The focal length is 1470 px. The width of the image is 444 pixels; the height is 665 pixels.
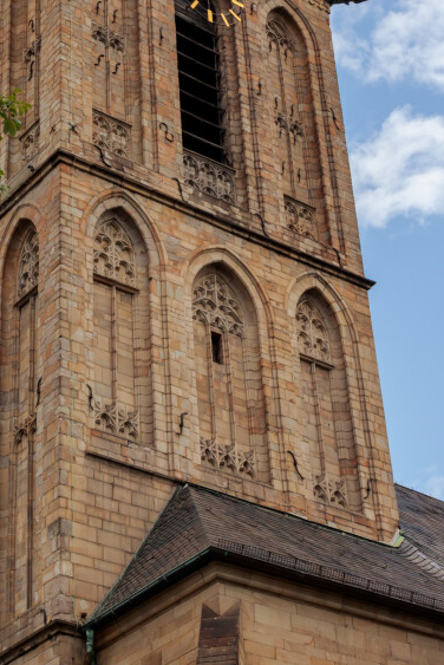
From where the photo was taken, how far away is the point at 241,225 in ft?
83.0

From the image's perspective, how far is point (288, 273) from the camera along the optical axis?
25835mm

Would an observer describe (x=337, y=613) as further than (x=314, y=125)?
No

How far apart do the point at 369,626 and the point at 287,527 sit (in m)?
2.92

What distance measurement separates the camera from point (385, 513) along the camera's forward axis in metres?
24.8

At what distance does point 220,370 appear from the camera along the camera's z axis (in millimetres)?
23939

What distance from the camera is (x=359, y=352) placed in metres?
26.3

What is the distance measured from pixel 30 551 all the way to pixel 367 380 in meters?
7.80

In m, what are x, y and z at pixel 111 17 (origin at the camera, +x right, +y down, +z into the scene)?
(-1.98, -5.67, 26.10)

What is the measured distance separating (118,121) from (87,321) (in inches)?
171

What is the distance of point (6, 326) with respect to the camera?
75.9ft

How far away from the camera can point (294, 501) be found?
23.5 metres

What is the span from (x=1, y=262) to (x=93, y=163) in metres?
2.18

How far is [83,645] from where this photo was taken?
1893 centimetres

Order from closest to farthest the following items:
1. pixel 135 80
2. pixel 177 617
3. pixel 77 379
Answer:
pixel 177 617, pixel 77 379, pixel 135 80

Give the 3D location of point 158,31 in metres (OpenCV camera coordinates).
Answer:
(-1.14, -5.44, 26.28)

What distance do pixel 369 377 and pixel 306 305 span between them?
167cm

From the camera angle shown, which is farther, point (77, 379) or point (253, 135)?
point (253, 135)

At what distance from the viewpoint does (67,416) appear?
2083 cm

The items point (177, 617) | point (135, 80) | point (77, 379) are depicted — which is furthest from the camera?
point (135, 80)

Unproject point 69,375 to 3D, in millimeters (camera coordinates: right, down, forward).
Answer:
(-2208, 611, 21242)

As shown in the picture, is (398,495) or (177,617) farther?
(398,495)

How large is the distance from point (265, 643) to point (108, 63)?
11529 mm
